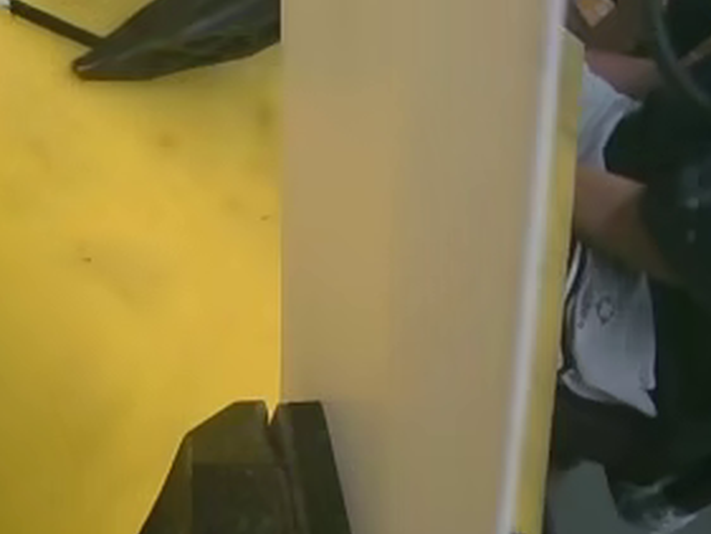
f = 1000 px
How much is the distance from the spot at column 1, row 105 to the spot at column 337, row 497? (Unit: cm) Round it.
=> Approximately 16 centimetres
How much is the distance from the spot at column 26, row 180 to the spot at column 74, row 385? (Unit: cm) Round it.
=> Approximately 5 centimetres
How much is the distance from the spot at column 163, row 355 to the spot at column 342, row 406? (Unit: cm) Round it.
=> Approximately 13 centimetres
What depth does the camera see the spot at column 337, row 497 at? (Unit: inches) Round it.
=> Approximately 3 inches
